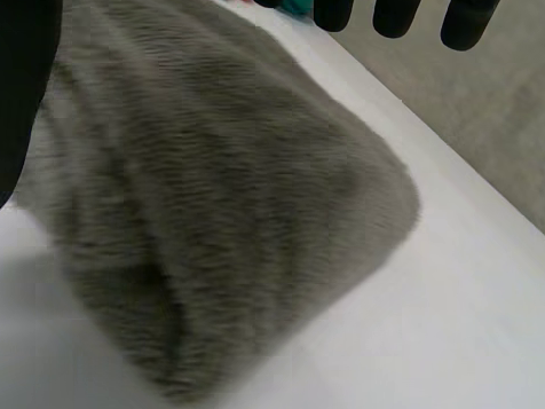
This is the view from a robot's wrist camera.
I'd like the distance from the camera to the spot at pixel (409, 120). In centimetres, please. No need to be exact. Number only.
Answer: 64
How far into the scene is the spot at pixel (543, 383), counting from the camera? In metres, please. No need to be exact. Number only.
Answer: 0.29
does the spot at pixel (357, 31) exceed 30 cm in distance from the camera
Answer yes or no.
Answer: Yes
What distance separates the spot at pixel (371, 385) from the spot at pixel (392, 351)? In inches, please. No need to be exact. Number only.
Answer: 1
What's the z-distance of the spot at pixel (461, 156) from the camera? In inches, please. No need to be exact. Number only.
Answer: 26
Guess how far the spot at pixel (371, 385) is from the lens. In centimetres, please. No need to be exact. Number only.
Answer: 20
